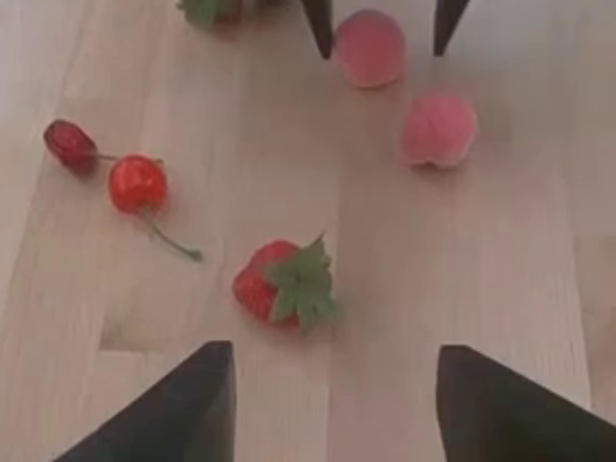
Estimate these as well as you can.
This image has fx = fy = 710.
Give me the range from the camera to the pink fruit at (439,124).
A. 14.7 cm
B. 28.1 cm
B. 28.1 cm
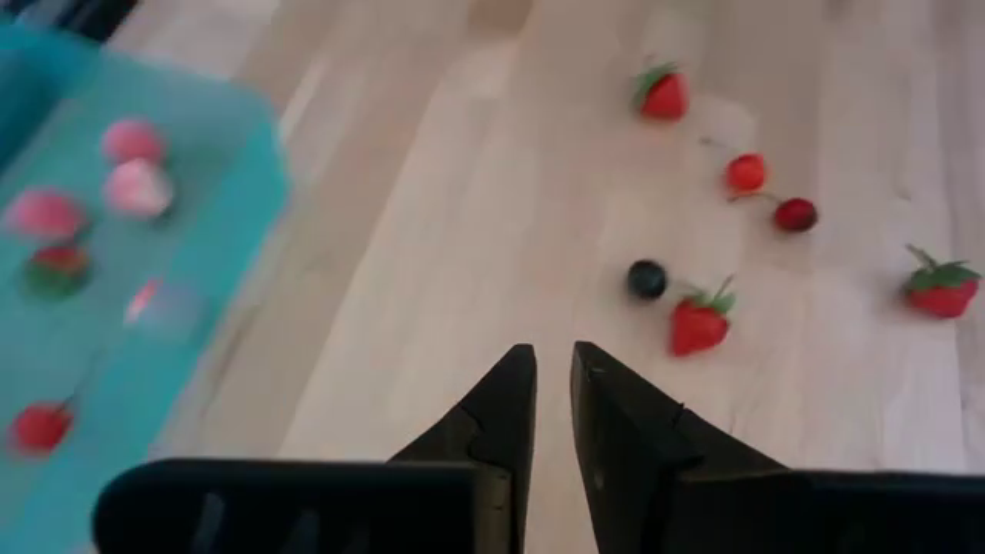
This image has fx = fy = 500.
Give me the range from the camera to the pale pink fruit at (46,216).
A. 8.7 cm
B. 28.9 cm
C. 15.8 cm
B. 28.9 cm
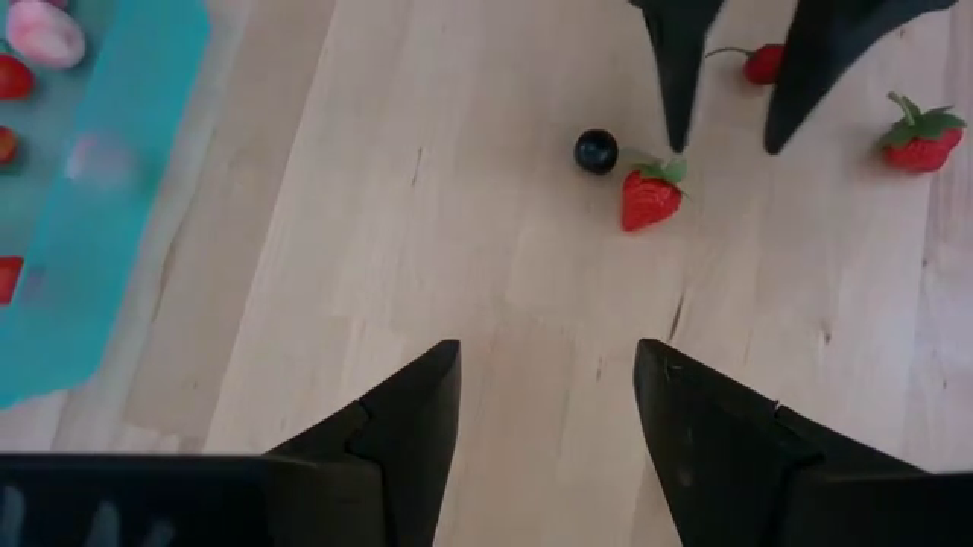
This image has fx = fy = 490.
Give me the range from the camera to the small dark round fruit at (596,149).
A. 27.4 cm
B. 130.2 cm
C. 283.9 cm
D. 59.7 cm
A. 27.4 cm
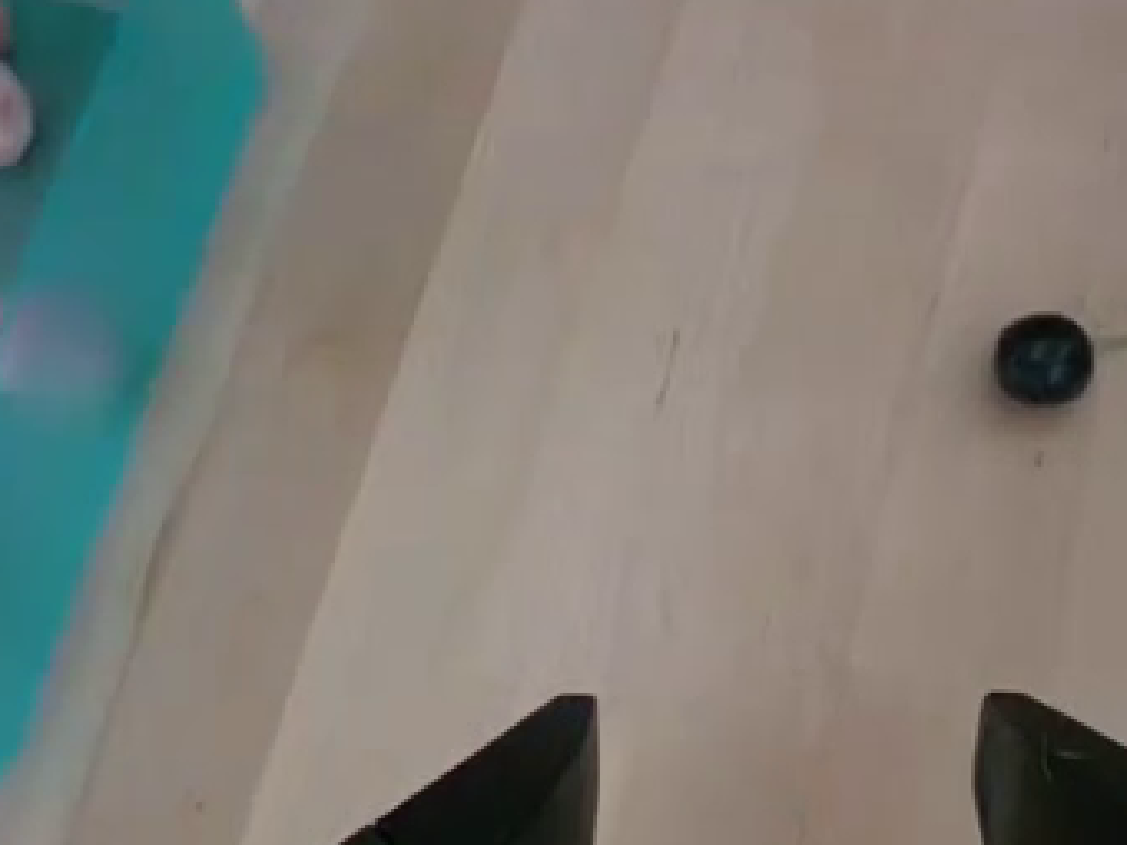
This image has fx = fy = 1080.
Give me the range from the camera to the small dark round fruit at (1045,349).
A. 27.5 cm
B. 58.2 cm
A. 27.5 cm
